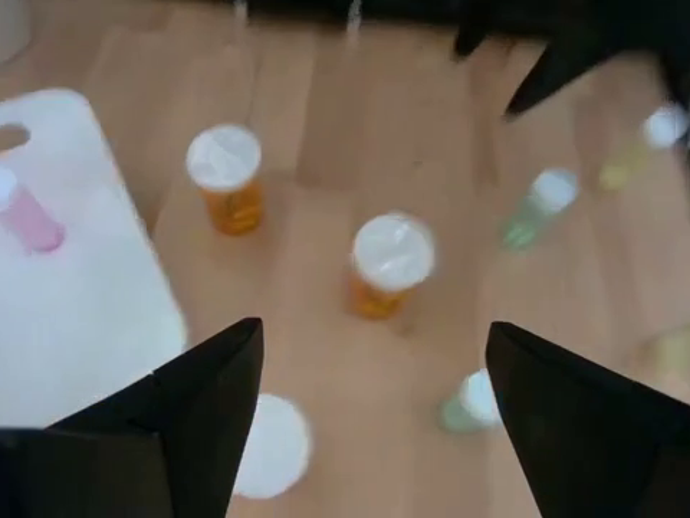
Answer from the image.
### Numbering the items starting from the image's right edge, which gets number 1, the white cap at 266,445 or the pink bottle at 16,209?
the white cap

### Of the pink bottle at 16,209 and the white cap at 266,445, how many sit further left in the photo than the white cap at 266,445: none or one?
one

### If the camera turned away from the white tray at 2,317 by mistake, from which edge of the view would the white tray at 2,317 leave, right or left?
left

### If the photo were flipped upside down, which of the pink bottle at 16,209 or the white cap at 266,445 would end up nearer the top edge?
the white cap

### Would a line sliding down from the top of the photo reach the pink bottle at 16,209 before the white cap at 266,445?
yes

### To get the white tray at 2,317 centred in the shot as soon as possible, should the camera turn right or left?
left

